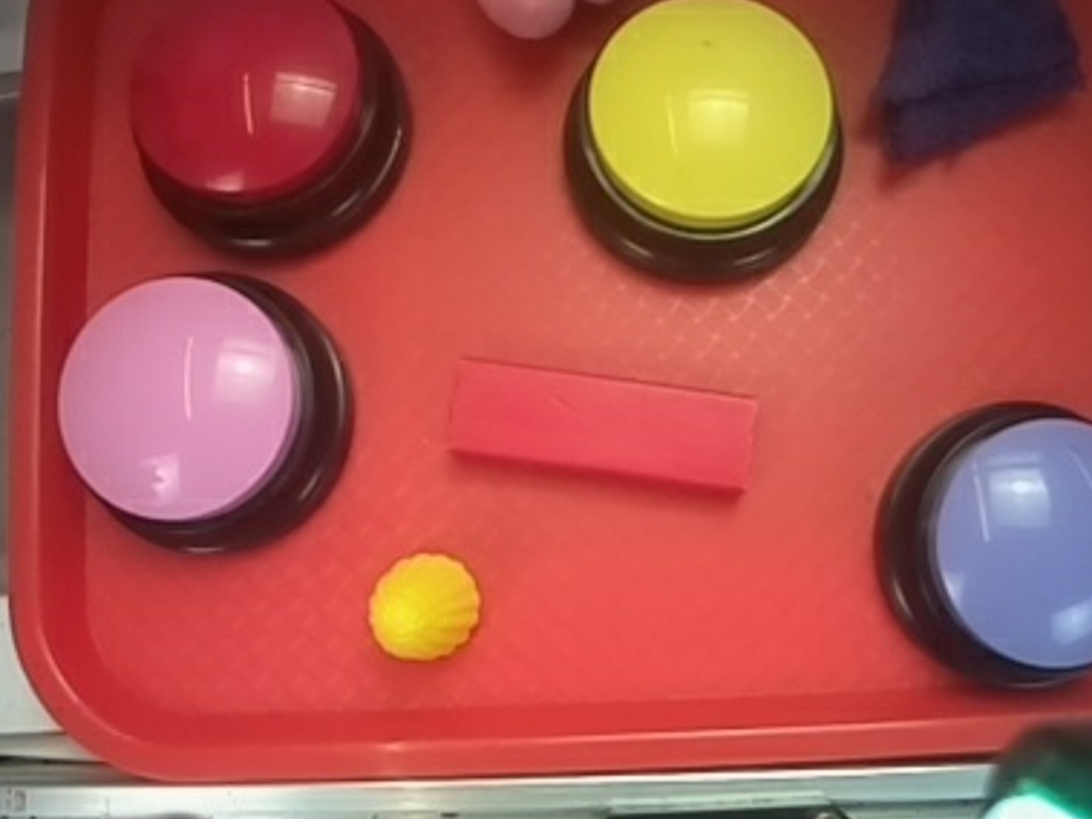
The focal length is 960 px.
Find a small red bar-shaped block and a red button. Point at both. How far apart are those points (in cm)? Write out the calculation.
Small red bar-shaped block: pixel (603, 428), depth ≈ 28.2 cm
Red button: pixel (246, 87), depth ≈ 27.2 cm
Gap in the image plane ≈ 14.5 cm
Depth gap = 28.2 − 27.2 = 1.0 cm
Total distance = √(gap in the image plane² + depth gap²) = √(14.5² + 1.0²) = 14.5 cm
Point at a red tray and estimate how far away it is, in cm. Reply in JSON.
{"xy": [632, 699], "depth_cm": 29.4}
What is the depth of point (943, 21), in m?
0.286
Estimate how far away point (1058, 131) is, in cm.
31.0
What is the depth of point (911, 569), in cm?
28.3
